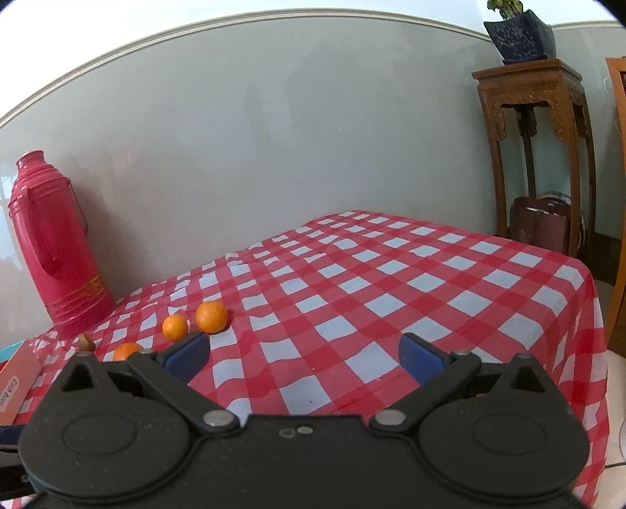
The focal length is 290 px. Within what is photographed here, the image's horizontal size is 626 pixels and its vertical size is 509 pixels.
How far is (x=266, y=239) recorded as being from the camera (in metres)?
0.630

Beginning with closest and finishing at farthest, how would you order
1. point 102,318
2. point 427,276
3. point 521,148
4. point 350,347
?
point 350,347 < point 427,276 < point 102,318 < point 521,148

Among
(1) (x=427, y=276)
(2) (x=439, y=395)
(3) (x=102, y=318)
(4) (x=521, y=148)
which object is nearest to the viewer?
(2) (x=439, y=395)

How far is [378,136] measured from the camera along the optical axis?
0.693 metres

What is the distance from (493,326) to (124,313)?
540 mm

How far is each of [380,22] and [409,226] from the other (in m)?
0.657

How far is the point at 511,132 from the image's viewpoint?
0.852 m

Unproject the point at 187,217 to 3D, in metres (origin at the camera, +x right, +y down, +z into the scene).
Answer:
(-0.252, -0.103, 0.586)

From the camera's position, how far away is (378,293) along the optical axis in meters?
0.307

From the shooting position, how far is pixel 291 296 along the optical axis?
1.183 feet

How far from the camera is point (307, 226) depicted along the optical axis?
654 mm

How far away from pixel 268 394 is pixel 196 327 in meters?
0.171

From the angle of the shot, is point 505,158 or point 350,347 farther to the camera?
point 505,158

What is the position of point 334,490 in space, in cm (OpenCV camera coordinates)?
(0.5, 3.7, 3.8)

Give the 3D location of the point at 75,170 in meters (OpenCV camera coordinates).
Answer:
(-0.503, -0.209, 0.464)

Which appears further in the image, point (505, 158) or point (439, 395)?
point (505, 158)

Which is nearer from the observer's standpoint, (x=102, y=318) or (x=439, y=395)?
(x=439, y=395)

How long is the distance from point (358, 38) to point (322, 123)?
0.972ft

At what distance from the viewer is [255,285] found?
418 millimetres

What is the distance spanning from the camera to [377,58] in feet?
2.087

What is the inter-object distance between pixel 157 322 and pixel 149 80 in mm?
512

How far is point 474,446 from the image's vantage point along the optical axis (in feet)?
0.139

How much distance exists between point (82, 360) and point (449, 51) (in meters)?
1.145
